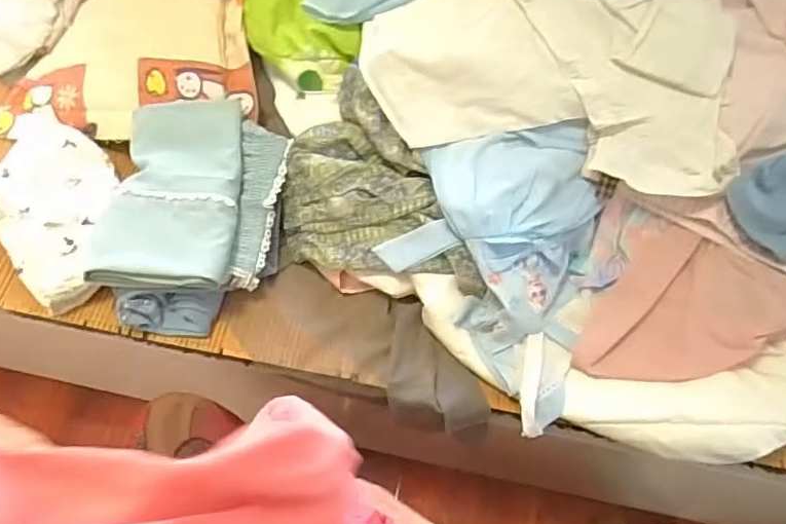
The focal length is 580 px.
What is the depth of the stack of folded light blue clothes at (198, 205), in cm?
72.2
